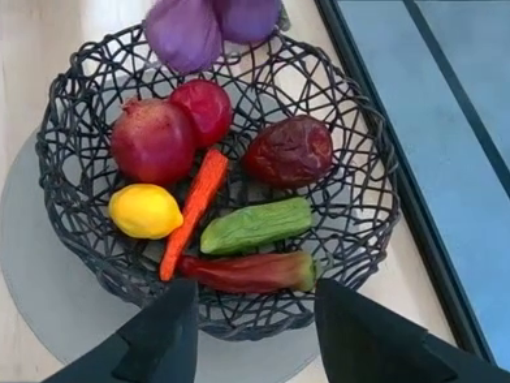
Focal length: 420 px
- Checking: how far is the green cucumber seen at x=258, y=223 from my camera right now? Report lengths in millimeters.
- 403 mm.
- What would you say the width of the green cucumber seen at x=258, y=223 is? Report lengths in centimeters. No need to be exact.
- 4 cm.
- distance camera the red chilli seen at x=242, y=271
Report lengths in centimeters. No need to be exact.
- 38 cm.
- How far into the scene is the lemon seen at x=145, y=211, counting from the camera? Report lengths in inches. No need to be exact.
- 15 in.
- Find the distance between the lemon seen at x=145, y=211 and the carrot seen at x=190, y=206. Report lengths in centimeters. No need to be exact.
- 5 cm.
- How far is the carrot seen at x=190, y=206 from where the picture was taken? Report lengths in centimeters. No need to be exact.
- 41 cm.
